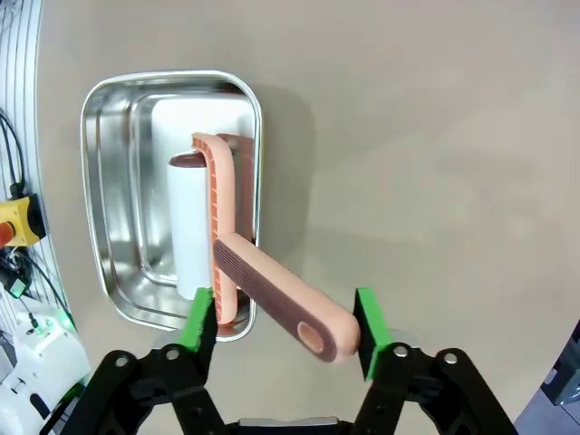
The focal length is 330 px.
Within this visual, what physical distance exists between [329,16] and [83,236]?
0.291m

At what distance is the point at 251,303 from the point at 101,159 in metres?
0.148

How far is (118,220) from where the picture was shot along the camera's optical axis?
232 millimetres

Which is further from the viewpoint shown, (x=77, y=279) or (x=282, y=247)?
(x=77, y=279)

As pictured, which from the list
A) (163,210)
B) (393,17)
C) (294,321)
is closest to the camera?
(294,321)

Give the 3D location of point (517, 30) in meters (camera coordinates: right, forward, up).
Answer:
(0.172, 0.174, 0.146)

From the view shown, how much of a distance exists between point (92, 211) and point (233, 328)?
0.133 metres

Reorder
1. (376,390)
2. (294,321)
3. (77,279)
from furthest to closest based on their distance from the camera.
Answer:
(77,279), (294,321), (376,390)

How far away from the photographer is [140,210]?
0.841 ft

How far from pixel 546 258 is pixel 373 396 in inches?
10.22

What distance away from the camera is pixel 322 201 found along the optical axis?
242mm

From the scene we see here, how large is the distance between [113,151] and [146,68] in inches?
2.77

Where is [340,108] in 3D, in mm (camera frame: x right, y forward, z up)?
(34, 216, 80)

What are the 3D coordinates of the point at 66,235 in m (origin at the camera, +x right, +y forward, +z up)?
(-0.231, 0.283, -0.012)

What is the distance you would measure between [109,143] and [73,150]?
0.078 m

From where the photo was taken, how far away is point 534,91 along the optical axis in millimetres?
189

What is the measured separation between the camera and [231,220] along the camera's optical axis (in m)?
0.195

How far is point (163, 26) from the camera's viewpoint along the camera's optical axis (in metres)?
0.206

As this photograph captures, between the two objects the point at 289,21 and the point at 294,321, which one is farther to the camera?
the point at 289,21

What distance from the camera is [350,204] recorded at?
0.240 m

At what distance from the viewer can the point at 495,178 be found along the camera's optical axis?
218 millimetres

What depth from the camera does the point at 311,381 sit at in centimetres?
30.9

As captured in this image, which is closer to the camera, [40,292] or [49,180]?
[49,180]
